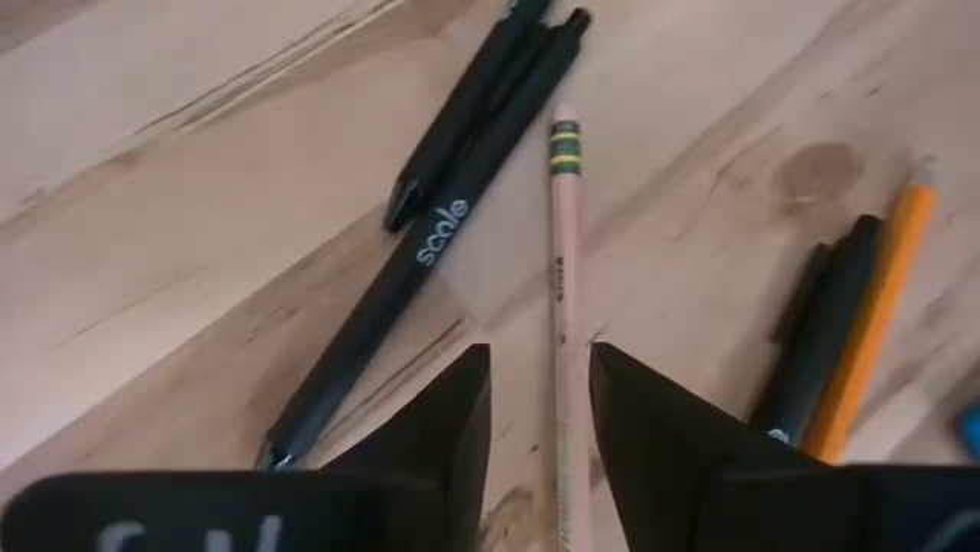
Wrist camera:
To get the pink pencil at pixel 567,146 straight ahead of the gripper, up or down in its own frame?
up
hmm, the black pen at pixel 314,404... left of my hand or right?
left
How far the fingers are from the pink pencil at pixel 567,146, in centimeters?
6
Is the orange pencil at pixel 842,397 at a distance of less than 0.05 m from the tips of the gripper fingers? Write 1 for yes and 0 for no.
0
